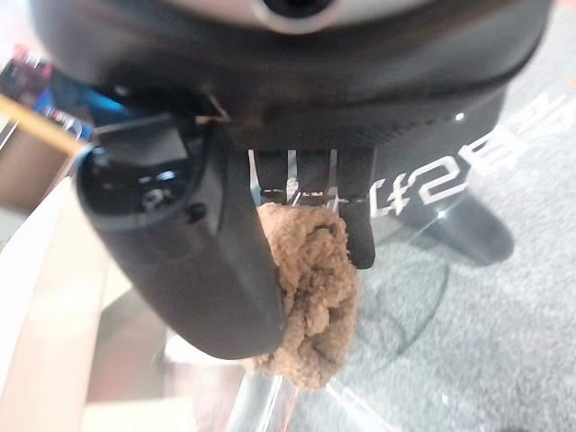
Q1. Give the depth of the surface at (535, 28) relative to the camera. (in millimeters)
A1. 45 millimeters

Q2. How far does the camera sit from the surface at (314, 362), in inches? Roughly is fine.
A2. 4 inches

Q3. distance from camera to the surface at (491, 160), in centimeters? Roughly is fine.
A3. 15 centimeters

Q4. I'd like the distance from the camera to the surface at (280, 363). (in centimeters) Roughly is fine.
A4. 9 centimeters

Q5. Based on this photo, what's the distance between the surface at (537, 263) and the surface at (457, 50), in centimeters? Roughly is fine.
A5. 13 centimeters

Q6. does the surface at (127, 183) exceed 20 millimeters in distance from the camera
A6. Yes

